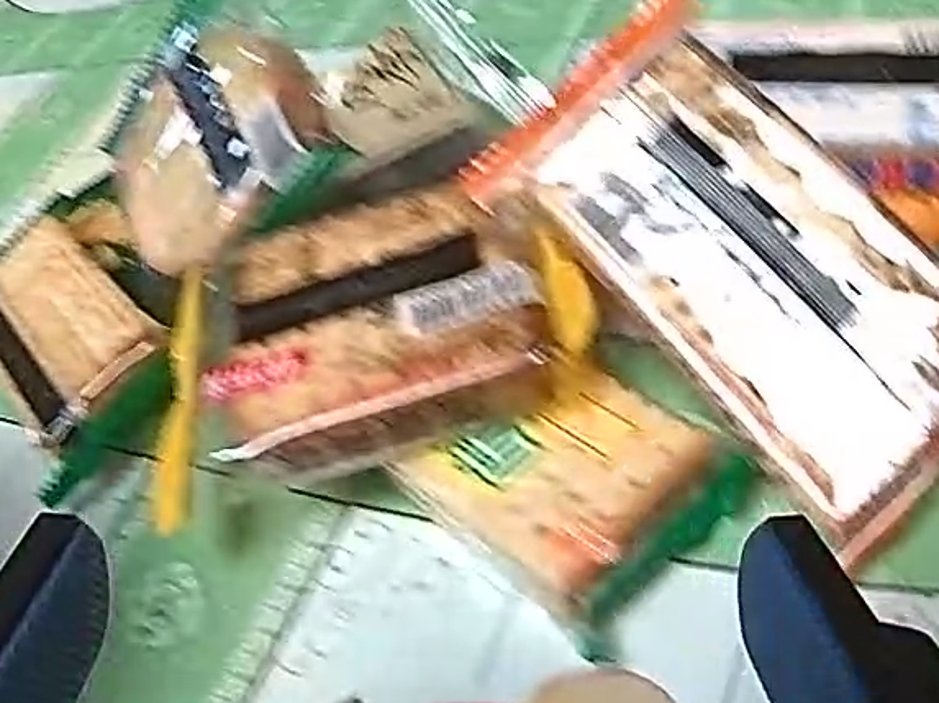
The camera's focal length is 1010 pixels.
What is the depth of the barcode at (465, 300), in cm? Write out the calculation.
True size ≈ 3.0 cm
Edges: (396, 325), (531, 277)
Size in pixels = √((531 - 396)² + (325 - 277)²) = 143 px
Depth = focal length × true size / size in pixels = 1010 × 3.0 / 143 = 21.2 cm
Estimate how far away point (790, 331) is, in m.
0.187
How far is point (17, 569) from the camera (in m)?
0.098
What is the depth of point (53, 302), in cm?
27.7
